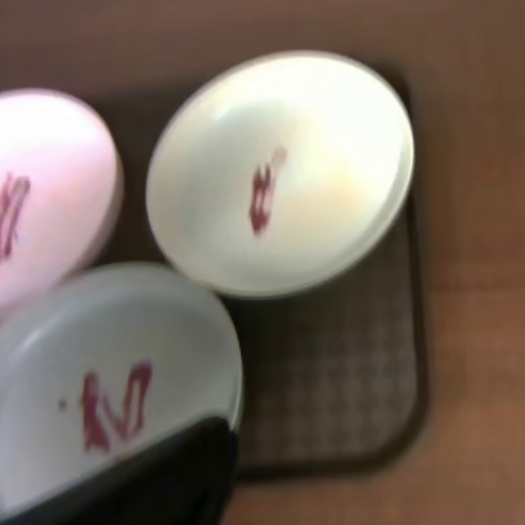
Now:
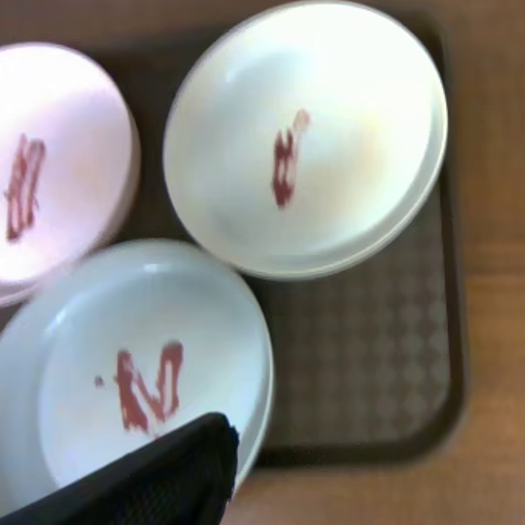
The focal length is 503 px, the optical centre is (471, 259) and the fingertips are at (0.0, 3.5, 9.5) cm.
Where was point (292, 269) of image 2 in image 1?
[266, 289]
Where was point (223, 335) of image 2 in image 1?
[194, 356]
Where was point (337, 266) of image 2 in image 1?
[308, 285]
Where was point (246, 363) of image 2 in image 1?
[216, 382]
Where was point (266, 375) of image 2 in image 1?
[235, 393]
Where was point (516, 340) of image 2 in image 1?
[480, 352]
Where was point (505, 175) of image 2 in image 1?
[468, 201]
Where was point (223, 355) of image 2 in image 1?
[193, 375]
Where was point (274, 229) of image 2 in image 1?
[249, 252]
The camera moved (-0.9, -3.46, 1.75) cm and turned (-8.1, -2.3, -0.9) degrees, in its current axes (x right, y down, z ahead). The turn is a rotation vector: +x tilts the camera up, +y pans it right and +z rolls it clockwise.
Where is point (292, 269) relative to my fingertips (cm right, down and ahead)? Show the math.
Same point in image 1: (266, 289)
Lens distortion: small
Corrected for the turn = (266, 289) rotated by (8.1, 2.3, 0.9) degrees = (289, 215)
Shift in y = 215 − 269 = -54 px
Pixels from centre = 215 − 259 = -44 px
Depth = (focal length × move down − pixels from centre × move ahead) ÷ shift = (503 × (-3.46) − (-44) × 1.75) ÷ (-54) = (-1740.38 − (-77)) ÷ (-54) = -1663.38 ÷ (-54) = 30.8 cm
Right of the camera = (x − centre x) × depth ÷ focal length = (292 − 471) × 30.8 ÷ 503 = -11.0 cm
Down from the camera = (y − centre y) × depth ÷ focal length = (269 − 259) × 30.8 ÷ 503 = 0.6 cm
From the fingertips = (right, down, depth) − fingertips = (-11.0, 0.6, 30.8) − (0.0, 3.5, 9.5) = (-11.0, -2.9, 21.3) cm
Between the fingers? no
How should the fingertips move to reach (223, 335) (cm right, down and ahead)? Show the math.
Same point in image 1: (194, 356)
Lens distortion: small
Corrected for the turn = (194, 356) rotated by (8.1, 2.3, 0.9) degrees = (223, 278)
Shift in y = 278 − 335 = -57 px
Pixels from centre = 278 − 259 = 19 px
Depth = (focal length × move down − pixels from centre × move ahead) ÷ shift = (503 × (-3.46) − 19 × 1.75) ÷ (-57) = (-1740.38 − 33.25) ÷ (-57) = -1773.63 ÷ (-57) = 31.1 cm
Right of the camera ≈ -15.5 cm
Down from the camera ≈ 4.8 cm
From the fingertips = (right, down, depth) − fingertips = (-15.5, 4.8, 31.1) − (0.0, 3.5, 9.5) = (-15.5, 1.3, 21.6) cm
Between the fingers? no
